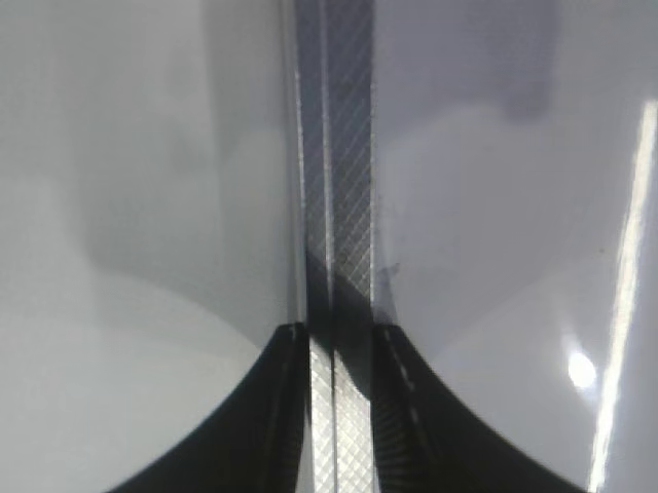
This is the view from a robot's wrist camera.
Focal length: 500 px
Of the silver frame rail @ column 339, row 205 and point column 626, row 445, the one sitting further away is point column 626, row 445.
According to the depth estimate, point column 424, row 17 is 11.0 cm from the camera.
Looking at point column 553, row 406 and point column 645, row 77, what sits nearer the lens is point column 645, row 77.
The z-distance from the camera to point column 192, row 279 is 12.4 cm.
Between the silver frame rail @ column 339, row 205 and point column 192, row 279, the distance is 4.1 cm.
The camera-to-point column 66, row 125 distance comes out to 10.6 cm.
